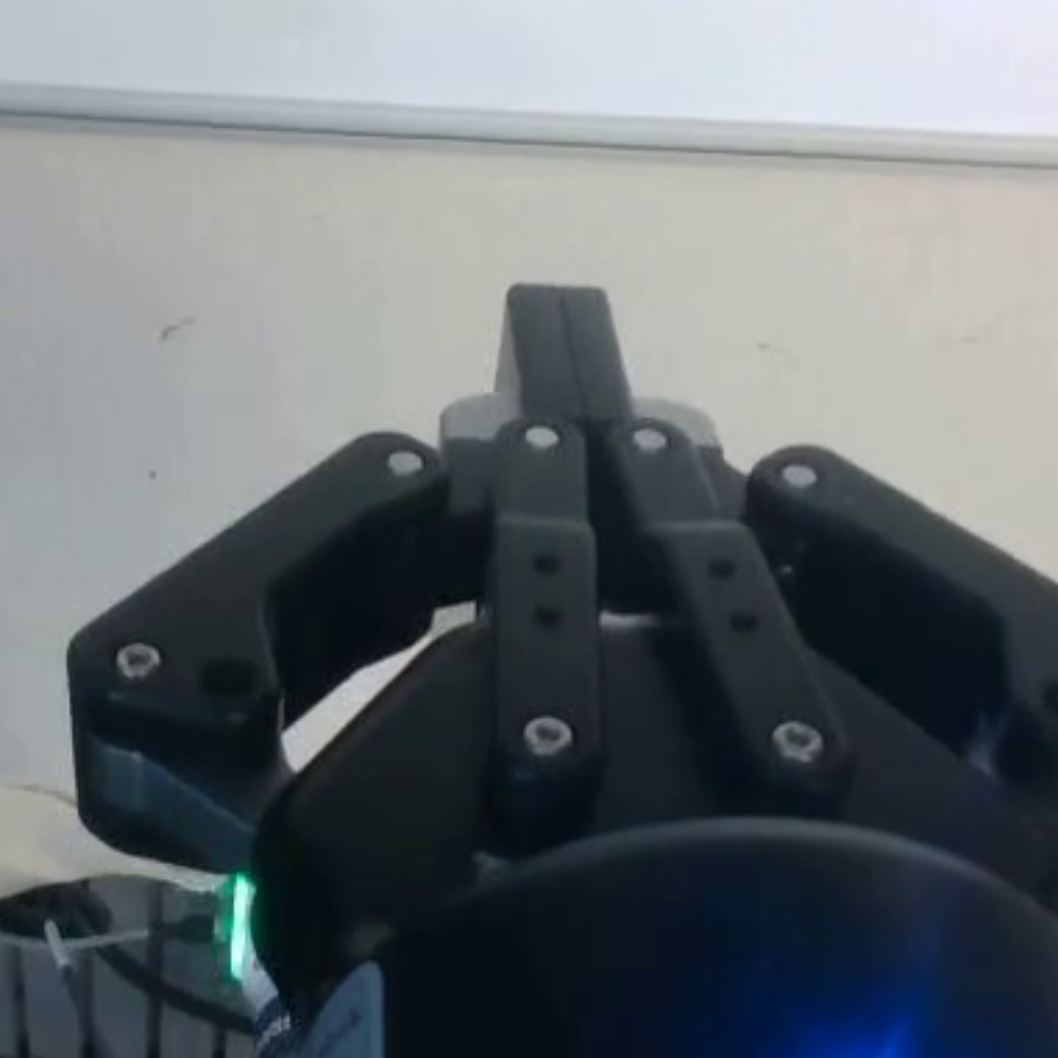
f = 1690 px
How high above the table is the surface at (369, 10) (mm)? approx. 0 mm
